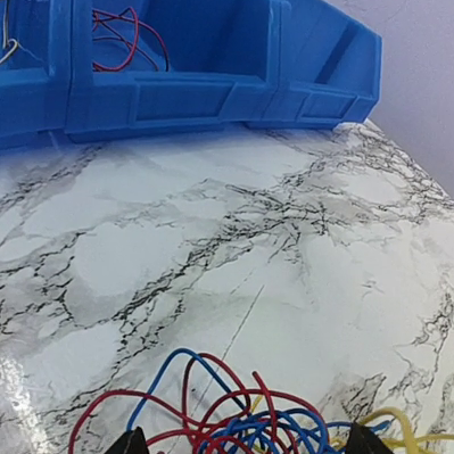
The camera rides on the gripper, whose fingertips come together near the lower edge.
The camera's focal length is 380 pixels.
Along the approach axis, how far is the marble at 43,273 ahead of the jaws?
Roughly 8.1 centimeters ahead of the tips.
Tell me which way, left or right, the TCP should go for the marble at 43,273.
Left, that's it.
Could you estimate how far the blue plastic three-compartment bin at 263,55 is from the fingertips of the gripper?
I'd put it at 25.0 centimeters.
